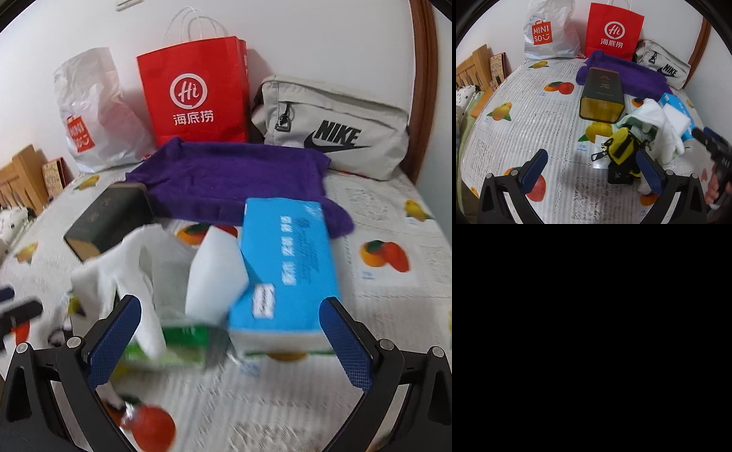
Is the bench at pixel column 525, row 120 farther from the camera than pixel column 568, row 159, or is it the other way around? The bench at pixel column 525, row 120.
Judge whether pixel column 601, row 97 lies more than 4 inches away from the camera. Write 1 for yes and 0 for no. 1
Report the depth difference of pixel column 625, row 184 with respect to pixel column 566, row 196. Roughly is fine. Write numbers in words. One inch.
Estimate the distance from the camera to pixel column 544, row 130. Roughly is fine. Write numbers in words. Seven inches.
